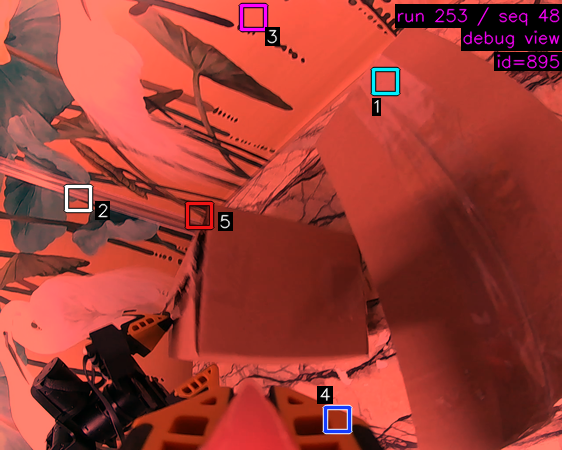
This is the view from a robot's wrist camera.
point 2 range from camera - 29.8 inches
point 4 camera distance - 2.4 inches
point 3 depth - 14.7 inches
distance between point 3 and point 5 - 24.5 inches
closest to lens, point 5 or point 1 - point 1
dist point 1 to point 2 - 33.5 inches
